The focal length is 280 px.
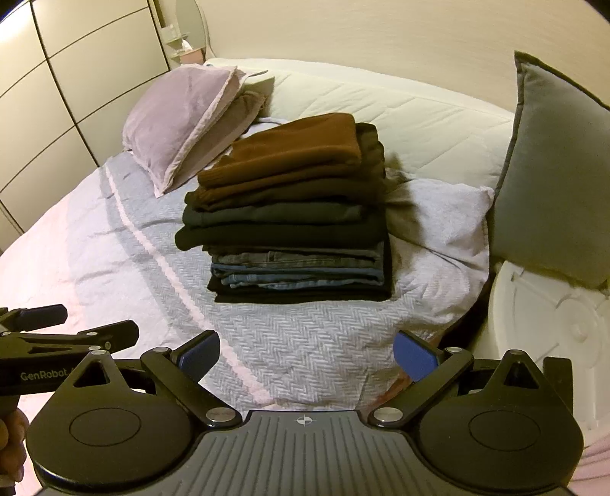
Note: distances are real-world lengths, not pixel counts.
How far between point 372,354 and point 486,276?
273mm

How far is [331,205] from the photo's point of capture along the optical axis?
0.40m

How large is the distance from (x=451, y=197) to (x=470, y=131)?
159 mm

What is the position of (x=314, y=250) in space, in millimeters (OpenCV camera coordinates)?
(10, -22, 442)

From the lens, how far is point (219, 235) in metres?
0.45

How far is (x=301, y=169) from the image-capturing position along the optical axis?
37.9cm

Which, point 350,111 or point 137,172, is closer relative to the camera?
point 350,111

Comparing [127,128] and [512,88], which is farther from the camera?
[127,128]

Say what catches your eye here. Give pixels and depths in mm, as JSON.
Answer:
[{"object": "white round table", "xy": [544, 312], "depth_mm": 410}]

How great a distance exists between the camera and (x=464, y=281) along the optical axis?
1.506ft

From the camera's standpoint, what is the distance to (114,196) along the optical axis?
2.773 feet

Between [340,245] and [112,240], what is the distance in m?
0.69

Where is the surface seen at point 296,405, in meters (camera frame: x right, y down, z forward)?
(-0.018, 0.210, 0.387)

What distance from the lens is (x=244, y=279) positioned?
19.47 inches

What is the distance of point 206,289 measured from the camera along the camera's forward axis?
1.811ft

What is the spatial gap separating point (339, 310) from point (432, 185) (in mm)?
302

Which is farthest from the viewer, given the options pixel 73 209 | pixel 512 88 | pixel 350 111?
pixel 73 209

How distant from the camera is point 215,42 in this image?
3.684 feet
